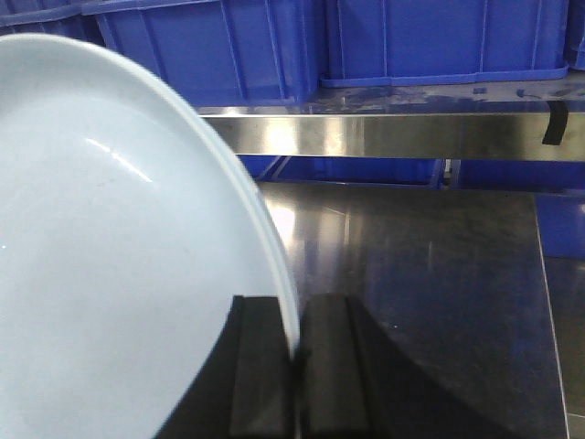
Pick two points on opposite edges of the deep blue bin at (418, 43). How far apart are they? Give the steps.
Actual size ≈ 32.4 cm
Edge pixels: (328, 43), (563, 43)
Size in the image = 563 − 328 = 235 px
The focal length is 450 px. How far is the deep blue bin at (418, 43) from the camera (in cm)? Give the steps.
Depth = focal length × actual size ÷ size in the image = 450 × 32.4 ÷ 235 = 62.0 cm
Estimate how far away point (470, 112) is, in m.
0.522
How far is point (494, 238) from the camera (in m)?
0.493
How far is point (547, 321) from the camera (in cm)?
38.2
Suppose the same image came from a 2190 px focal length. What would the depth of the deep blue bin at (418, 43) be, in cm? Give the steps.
Depth = focal length × actual size ÷ size in the image = 2190 × 32.4 ÷ 235 = 301.9 cm
